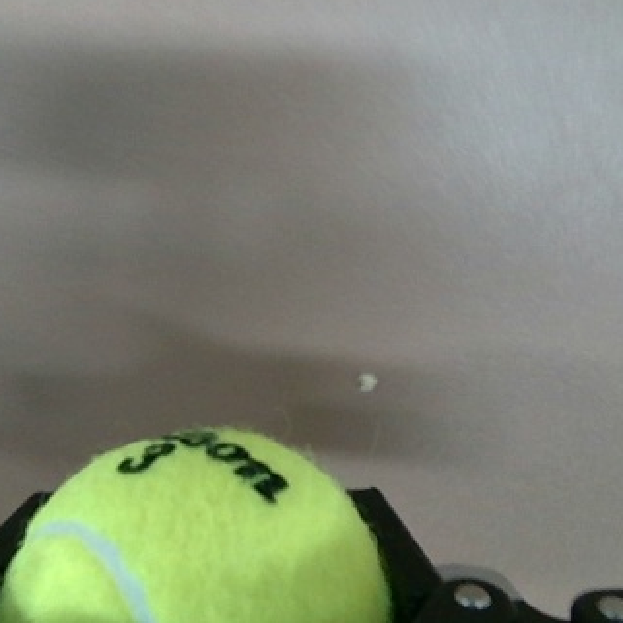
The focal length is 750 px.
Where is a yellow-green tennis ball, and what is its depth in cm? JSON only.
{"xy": [202, 569], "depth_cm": 10.5}
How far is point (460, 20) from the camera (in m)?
0.195
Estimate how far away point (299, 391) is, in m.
0.216
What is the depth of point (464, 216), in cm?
20.3
